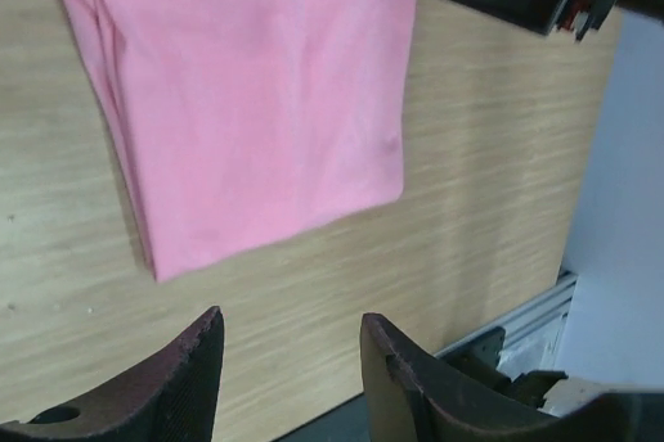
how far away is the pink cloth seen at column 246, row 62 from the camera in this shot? I'd estimate 304 mm.
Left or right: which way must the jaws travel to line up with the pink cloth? Left, no doubt.
